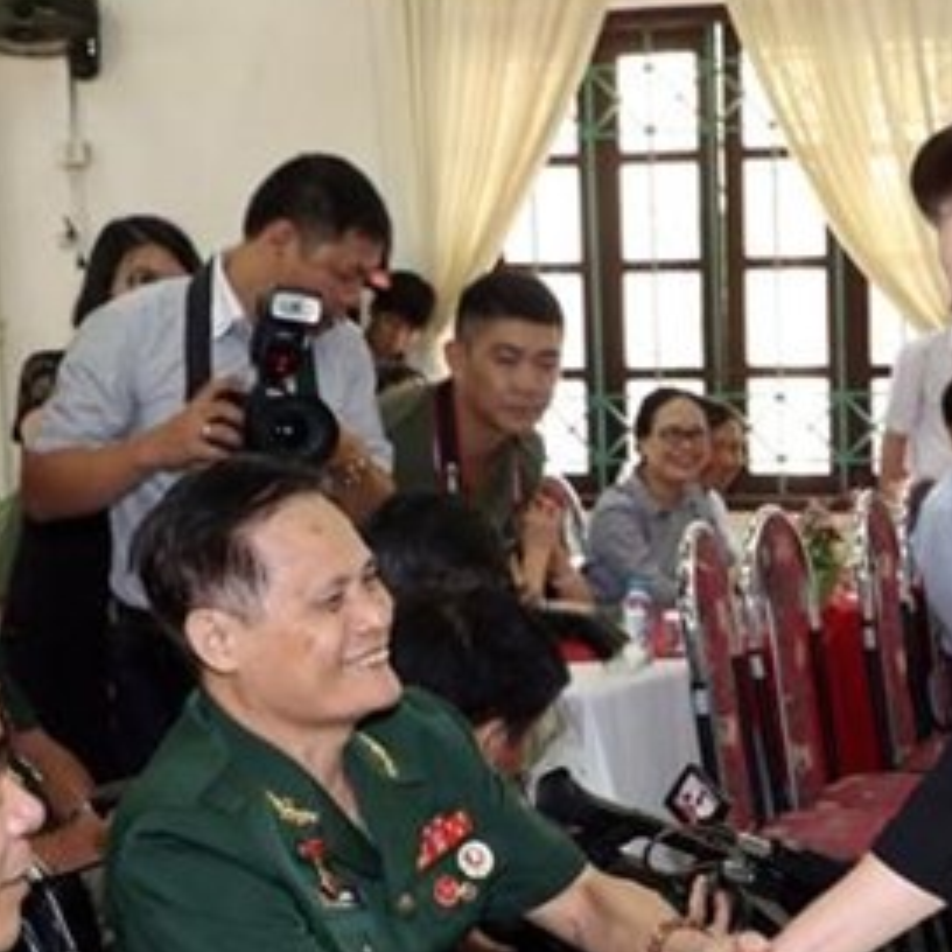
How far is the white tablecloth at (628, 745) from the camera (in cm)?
419.1
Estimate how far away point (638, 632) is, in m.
4.75
